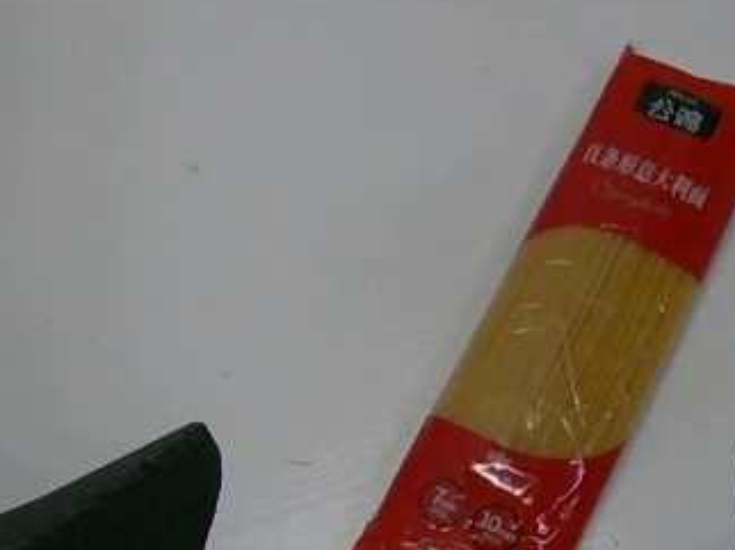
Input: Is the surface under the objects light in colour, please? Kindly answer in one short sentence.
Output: Yes, the surface is a pale whitish grey.
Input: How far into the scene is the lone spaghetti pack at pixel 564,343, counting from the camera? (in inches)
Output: About 14.9 inches.
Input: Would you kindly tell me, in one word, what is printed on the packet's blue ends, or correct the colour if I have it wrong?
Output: Red
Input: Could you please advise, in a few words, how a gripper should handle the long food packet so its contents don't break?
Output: Grip gently, without bending it.
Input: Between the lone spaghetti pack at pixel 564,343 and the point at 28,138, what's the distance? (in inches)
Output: About 12.1 inches.
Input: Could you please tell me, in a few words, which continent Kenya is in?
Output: It is in Africa.
